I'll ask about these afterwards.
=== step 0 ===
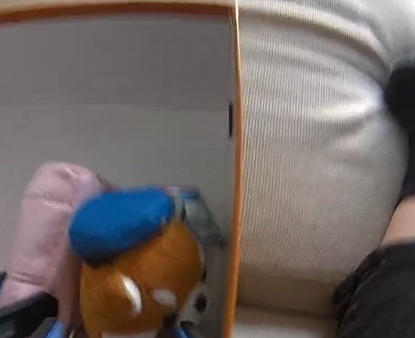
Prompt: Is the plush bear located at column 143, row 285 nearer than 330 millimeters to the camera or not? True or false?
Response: True.

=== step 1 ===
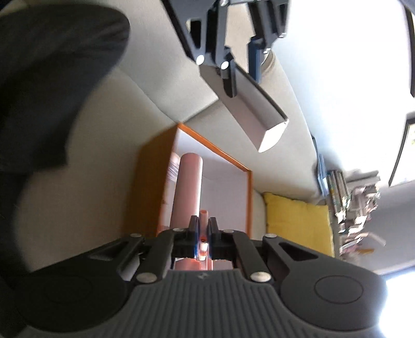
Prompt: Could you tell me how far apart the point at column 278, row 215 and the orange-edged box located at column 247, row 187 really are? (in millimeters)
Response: 443 millimeters.

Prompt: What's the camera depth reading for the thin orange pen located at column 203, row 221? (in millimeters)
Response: 125 millimeters.

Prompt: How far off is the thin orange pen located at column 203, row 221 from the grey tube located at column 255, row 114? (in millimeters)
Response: 143 millimeters.

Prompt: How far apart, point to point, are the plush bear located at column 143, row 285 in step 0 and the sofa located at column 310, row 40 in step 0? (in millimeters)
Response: 279 millimeters.

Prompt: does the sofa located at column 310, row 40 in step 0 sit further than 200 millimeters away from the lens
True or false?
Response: True.

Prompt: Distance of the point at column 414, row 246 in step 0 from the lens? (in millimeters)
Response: 233 millimeters.

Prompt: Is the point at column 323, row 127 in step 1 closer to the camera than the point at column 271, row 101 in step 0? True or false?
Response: False.

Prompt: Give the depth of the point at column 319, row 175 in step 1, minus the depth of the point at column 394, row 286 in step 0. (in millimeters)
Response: 597 millimeters.

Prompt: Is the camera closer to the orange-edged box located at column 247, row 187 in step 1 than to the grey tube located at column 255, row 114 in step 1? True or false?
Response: False.

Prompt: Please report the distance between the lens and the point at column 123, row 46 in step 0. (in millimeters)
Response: 235 millimeters.

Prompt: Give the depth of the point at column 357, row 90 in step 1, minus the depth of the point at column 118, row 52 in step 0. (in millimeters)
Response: 350 millimeters.

